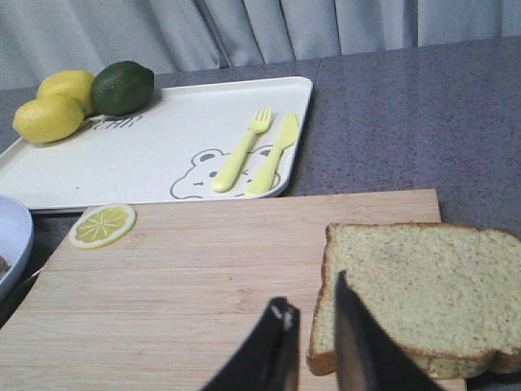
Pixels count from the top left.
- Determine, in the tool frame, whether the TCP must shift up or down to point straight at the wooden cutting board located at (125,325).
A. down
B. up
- A. down
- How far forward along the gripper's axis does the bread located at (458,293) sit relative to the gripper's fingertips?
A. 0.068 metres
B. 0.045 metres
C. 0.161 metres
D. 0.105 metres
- C. 0.161 metres
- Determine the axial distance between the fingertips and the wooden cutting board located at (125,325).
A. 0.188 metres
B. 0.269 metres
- A. 0.188 metres
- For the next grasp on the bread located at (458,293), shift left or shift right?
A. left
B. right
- B. right
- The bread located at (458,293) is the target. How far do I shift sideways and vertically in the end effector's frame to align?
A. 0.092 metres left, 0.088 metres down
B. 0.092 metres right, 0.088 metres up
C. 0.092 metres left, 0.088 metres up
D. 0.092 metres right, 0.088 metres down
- D. 0.092 metres right, 0.088 metres down
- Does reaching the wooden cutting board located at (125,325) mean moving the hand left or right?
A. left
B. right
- A. left
